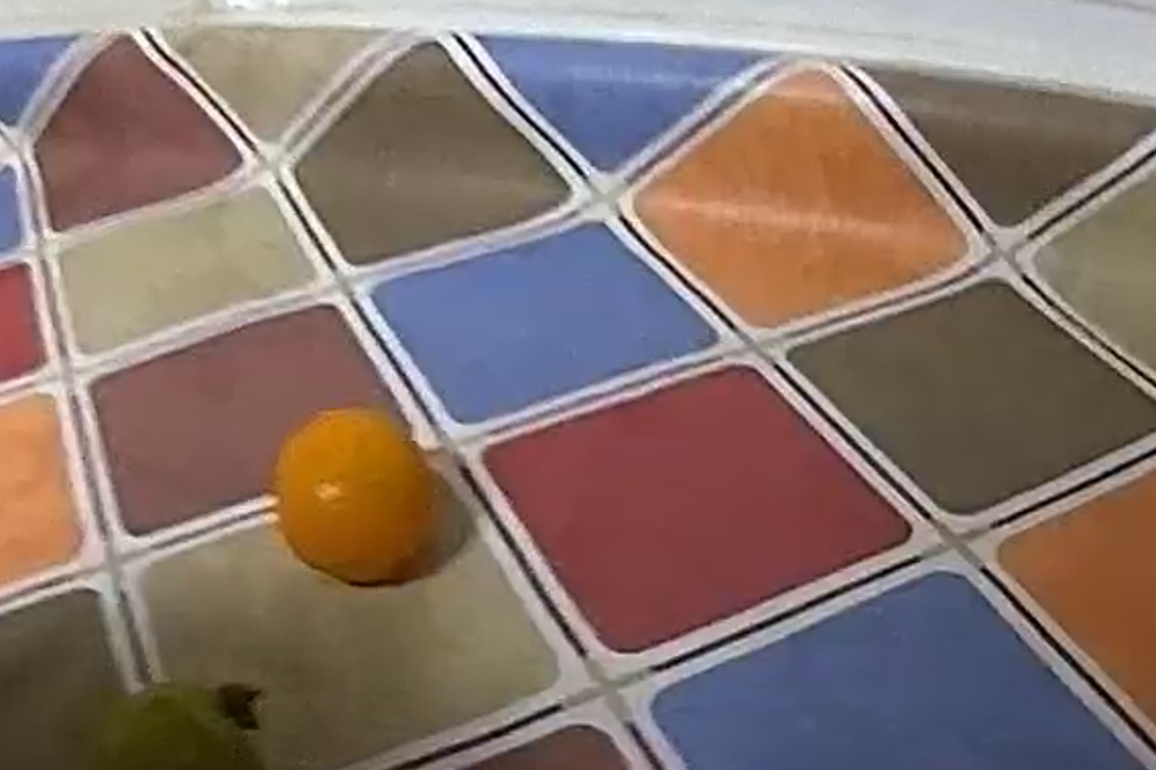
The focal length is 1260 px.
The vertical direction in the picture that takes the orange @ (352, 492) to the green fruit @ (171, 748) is down.
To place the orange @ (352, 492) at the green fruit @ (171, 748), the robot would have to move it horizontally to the left in the image.
